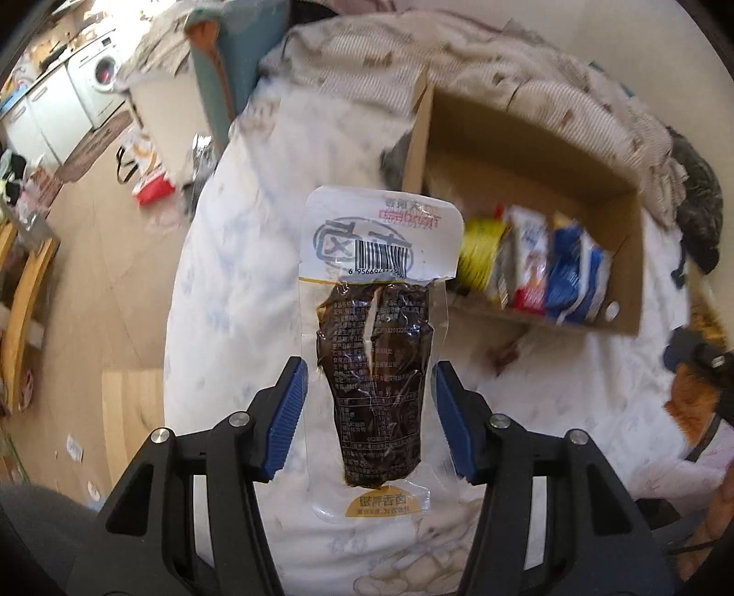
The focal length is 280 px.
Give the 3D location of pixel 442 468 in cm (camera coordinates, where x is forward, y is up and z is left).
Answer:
(20.9, -15.3, -6.5)

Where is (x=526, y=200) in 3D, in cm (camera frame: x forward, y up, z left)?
(29.5, 11.6, -19.5)

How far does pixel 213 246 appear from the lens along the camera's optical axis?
28.0 centimetres

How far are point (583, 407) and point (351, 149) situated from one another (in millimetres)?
458

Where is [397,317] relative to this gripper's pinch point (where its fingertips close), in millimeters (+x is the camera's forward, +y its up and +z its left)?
(-22, 26, -11)

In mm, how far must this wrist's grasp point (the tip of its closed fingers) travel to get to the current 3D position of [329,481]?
133

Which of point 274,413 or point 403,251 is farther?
point 403,251

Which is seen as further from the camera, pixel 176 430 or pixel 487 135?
pixel 487 135

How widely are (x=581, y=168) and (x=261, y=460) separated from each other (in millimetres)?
365

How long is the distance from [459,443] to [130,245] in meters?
1.165

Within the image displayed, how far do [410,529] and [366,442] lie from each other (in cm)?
16.6

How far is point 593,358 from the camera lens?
270 millimetres

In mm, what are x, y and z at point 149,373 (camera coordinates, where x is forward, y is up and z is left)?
(477, -179, 493)

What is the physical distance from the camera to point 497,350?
0.265m

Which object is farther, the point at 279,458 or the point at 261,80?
the point at 261,80

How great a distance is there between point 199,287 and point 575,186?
1.496 feet

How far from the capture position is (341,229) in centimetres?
11.4

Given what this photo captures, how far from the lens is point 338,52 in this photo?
444 mm

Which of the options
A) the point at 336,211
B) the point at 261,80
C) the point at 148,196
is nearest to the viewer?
the point at 336,211

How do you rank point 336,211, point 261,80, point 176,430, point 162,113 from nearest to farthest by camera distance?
point 336,211 → point 176,430 → point 261,80 → point 162,113

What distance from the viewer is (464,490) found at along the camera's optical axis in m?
0.199

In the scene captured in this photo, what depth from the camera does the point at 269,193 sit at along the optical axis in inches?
12.31

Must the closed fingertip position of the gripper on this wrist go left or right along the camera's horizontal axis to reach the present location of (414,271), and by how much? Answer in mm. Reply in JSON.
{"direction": "right", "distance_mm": 20}

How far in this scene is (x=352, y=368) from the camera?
103 millimetres

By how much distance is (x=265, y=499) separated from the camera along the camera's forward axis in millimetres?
178

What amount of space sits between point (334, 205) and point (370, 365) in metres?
0.067

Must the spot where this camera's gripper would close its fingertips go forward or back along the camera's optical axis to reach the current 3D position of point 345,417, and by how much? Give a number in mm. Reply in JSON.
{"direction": "back", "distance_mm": 30}
